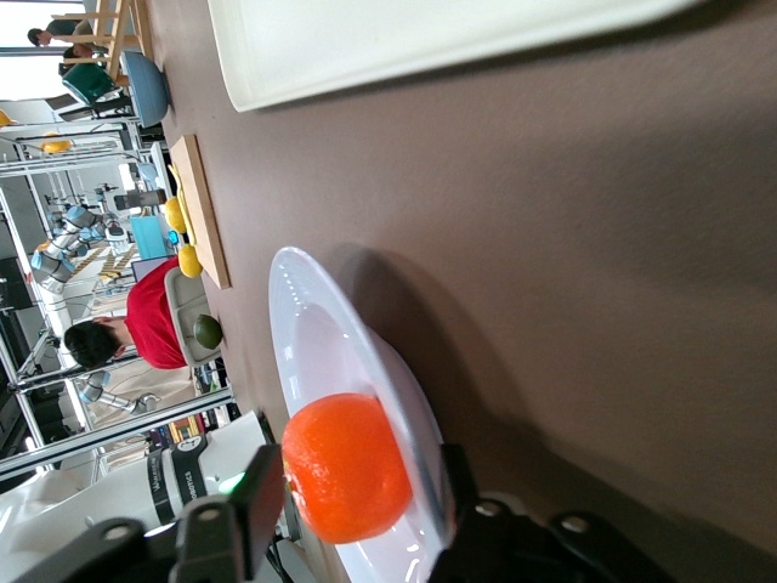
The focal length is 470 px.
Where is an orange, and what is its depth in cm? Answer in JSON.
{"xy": [346, 474], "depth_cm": 18.6}
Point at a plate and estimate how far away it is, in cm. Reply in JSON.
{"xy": [328, 352], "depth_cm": 28.2}
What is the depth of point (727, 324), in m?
0.090
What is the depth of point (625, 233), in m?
0.104
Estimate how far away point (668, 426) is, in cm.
10.6
